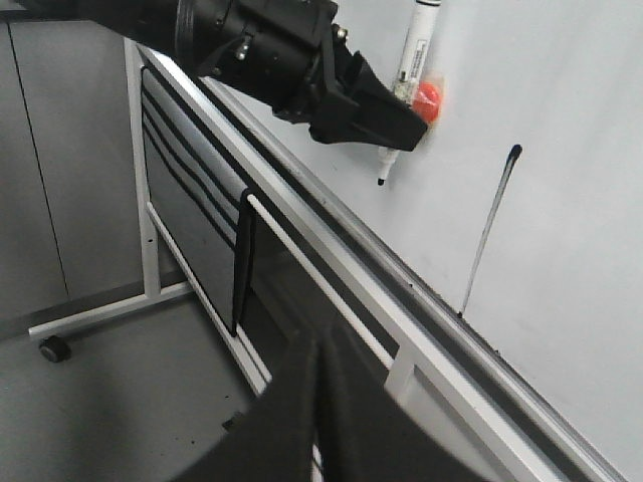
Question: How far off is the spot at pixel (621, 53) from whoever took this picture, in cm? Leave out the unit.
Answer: 22.7

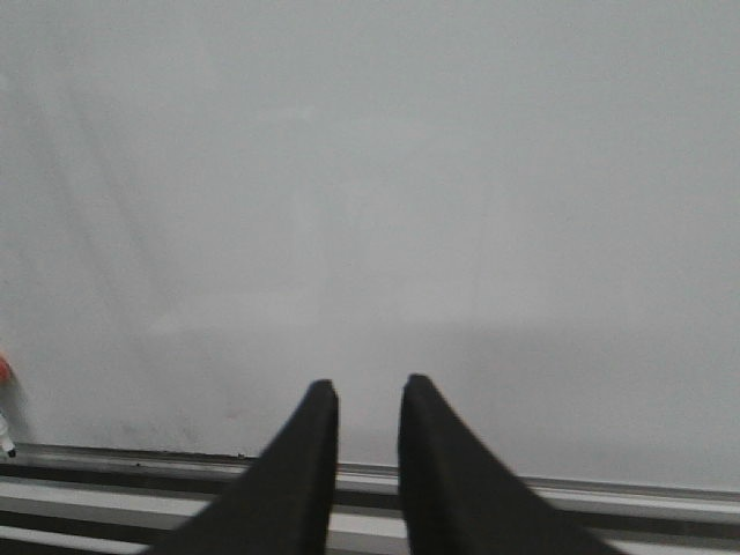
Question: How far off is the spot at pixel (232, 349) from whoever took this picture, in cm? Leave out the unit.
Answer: 32.6

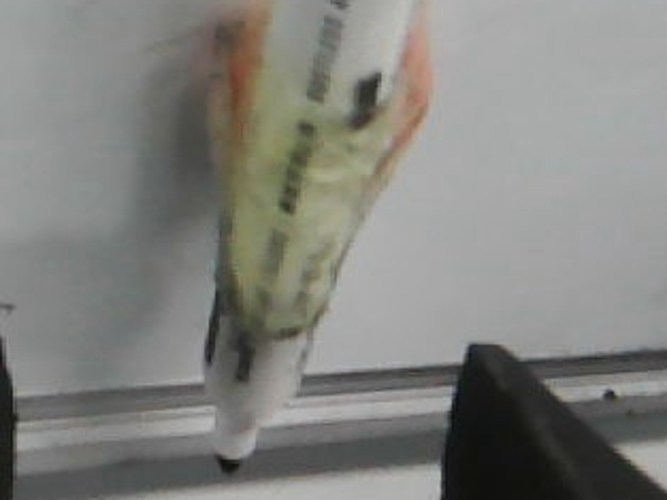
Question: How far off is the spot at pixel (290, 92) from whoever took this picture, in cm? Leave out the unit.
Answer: 11.3

